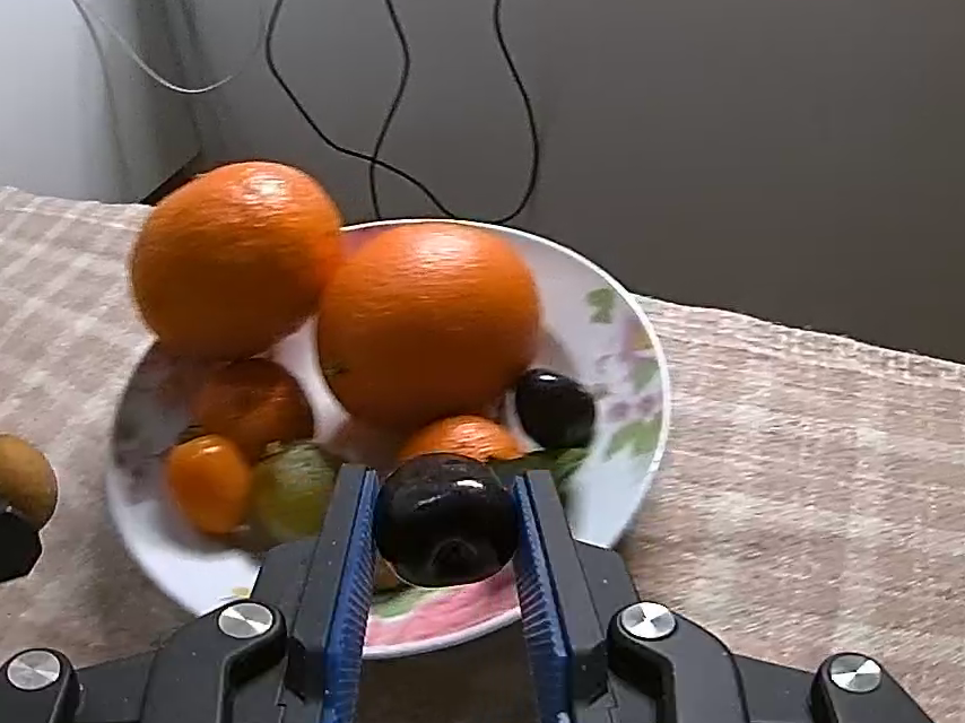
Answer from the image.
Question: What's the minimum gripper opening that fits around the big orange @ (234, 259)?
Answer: I'd put it at 71 mm.

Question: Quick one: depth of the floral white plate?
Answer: I'd say 229 mm.

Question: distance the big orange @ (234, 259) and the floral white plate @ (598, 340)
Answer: Around 120 mm, point to point.

